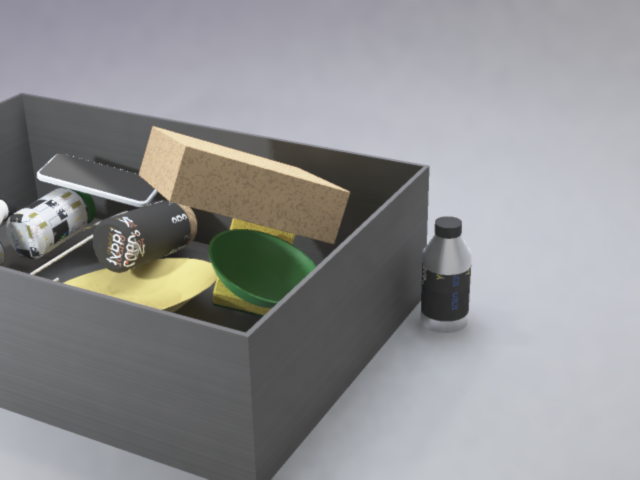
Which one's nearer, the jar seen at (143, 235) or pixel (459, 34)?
the jar seen at (143, 235)
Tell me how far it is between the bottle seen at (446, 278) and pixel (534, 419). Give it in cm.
approx. 19.2cm
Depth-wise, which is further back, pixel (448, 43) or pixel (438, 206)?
pixel (448, 43)
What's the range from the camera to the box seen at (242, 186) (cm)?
approx. 103.4cm
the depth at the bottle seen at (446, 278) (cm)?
approx. 115.0cm
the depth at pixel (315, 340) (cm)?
approx. 99.1cm
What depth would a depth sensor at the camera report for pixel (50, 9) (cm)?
approx. 249.2cm
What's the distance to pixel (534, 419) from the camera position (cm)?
approx. 103.7cm
